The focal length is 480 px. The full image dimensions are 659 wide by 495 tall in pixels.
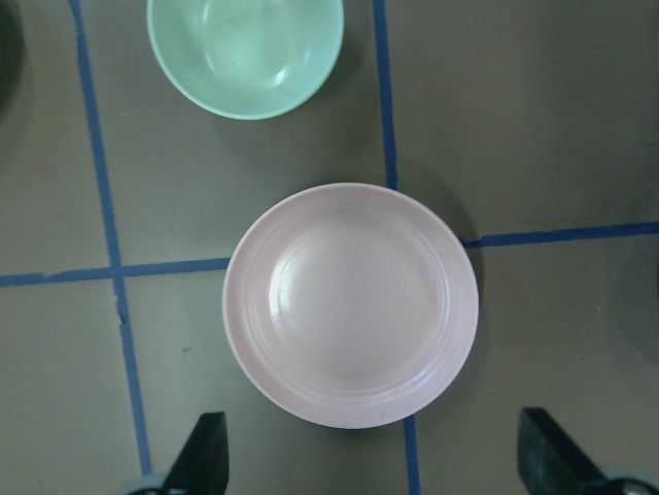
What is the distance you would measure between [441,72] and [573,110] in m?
0.118

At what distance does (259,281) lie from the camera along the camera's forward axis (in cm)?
41.0

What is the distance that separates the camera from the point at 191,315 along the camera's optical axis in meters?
0.439

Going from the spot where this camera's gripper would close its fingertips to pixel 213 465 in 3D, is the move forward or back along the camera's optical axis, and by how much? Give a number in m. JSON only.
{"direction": "back", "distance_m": 0.029}

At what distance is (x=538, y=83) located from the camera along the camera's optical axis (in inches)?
15.95

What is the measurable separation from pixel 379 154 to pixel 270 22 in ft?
0.458

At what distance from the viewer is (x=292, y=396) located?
1.351 feet

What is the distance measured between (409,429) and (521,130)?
0.290 metres

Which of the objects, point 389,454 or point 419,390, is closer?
point 419,390

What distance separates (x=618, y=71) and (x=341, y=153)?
0.245m

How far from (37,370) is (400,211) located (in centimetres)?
36.9

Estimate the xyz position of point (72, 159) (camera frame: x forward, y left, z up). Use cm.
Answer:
(41.9, 23.0, 7.7)

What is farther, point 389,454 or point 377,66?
point 389,454

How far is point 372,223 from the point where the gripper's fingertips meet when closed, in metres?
0.269

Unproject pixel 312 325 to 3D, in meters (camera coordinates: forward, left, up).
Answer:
(0.428, 0.019, -0.071)

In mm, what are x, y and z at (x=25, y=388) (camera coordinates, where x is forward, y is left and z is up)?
(450, 293, -134)

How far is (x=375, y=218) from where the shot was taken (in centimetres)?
41.5

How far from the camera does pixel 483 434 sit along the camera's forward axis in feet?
1.474

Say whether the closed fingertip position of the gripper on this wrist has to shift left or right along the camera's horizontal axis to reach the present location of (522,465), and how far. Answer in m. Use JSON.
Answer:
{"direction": "right", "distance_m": 0.045}

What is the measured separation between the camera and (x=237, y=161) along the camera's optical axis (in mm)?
419

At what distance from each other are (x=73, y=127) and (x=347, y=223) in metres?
0.253

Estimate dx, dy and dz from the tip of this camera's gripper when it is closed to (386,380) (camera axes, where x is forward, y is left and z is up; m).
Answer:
(0.271, -0.036, -0.062)

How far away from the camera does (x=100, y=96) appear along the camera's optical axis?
411mm

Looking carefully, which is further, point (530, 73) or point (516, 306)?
point (516, 306)

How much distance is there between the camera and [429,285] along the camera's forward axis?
0.424 m
